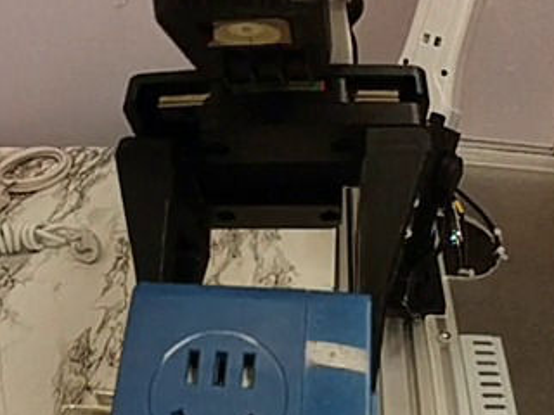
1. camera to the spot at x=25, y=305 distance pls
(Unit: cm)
51.3
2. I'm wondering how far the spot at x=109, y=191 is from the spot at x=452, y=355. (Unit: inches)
16.3
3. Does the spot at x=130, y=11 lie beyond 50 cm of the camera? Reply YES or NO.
YES
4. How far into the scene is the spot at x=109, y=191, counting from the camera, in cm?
65.6
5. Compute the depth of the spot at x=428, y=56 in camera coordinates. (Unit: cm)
46.1
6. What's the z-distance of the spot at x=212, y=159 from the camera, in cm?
19.0
